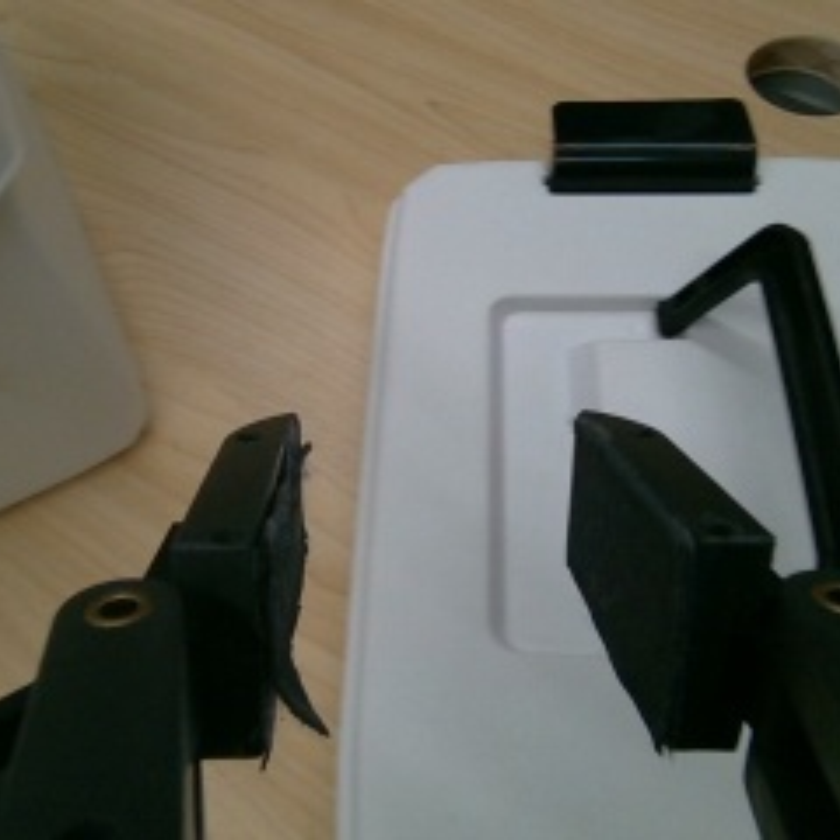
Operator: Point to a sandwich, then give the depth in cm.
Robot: not in view
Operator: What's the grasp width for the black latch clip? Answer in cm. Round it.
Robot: 3 centimeters
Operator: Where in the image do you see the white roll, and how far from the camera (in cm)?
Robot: not found
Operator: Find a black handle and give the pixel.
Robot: (x=827, y=404)
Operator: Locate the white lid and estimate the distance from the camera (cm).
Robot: (x=617, y=264), 25 centimeters
